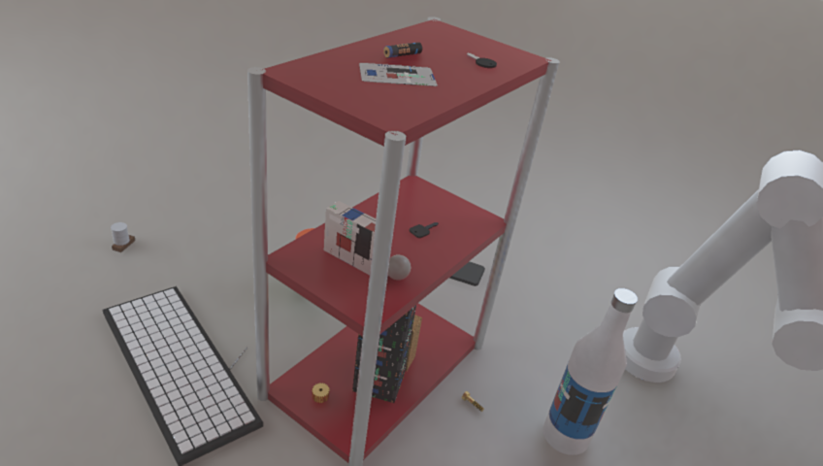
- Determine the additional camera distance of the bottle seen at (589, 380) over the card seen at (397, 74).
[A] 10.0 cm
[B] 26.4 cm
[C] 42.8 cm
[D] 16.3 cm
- [D] 16.3 cm
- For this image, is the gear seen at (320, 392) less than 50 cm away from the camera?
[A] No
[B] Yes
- [A] No
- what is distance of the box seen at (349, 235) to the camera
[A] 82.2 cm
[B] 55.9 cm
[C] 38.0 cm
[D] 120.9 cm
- [A] 82.2 cm
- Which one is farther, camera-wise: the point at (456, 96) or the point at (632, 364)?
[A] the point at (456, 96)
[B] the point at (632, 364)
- [B] the point at (632, 364)
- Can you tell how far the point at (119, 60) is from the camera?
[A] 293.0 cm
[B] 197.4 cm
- [B] 197.4 cm
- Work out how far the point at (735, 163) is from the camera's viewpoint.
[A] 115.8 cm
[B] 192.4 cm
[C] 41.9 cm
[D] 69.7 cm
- [B] 192.4 cm
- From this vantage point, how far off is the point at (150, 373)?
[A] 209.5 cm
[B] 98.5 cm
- [B] 98.5 cm
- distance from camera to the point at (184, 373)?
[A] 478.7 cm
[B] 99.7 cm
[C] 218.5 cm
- [B] 99.7 cm
